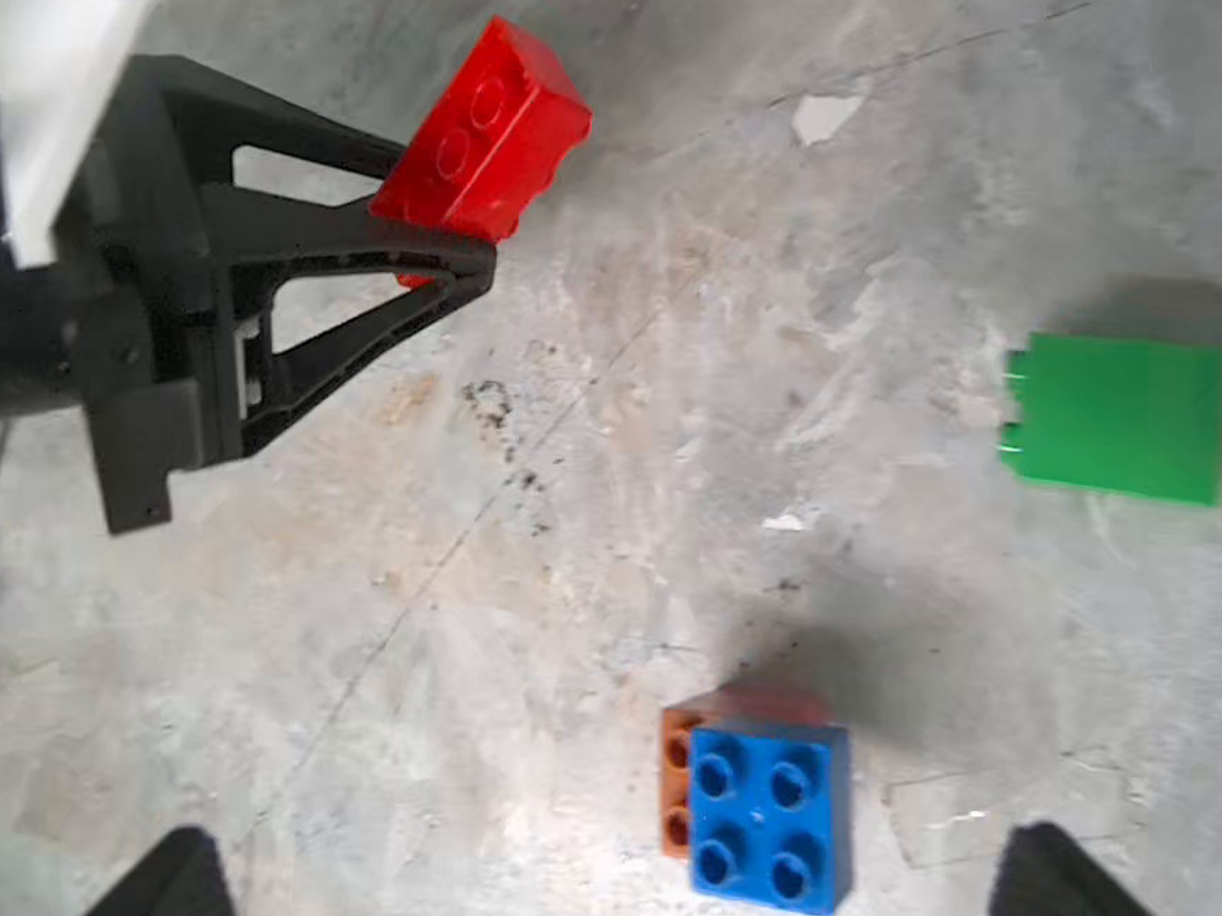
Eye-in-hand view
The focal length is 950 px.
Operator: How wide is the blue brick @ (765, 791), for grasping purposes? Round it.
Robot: ~0.03 m
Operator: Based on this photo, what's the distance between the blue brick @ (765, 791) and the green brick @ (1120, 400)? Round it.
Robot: ~0.11 m
